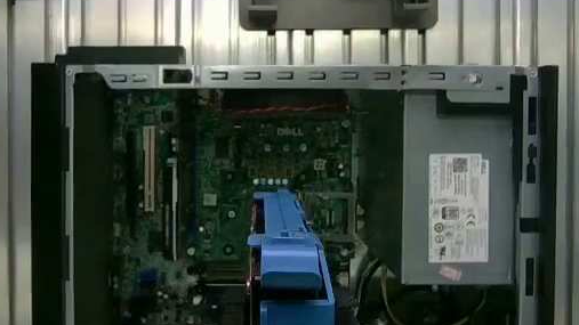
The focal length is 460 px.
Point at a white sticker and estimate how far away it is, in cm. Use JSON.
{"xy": [459, 198], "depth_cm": 32.2}
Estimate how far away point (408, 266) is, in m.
0.32
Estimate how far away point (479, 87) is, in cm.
30.9
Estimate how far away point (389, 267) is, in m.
0.35
